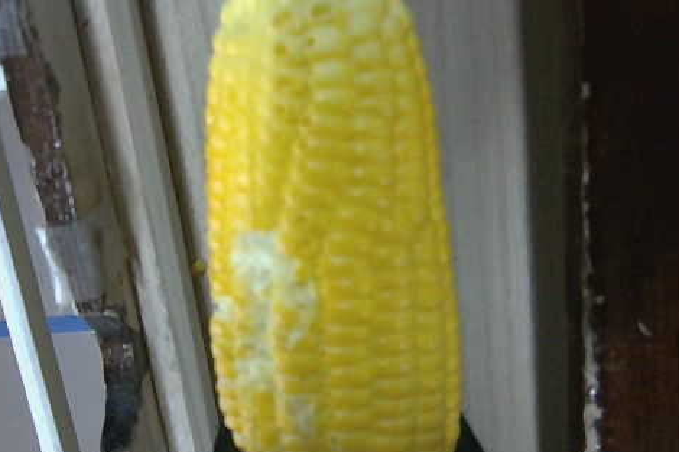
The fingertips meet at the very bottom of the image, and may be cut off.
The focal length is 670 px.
Input: Compute the distance between the fingertips and the corn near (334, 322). Give it in meters. Roughly is fine.
Output: 0.06 m
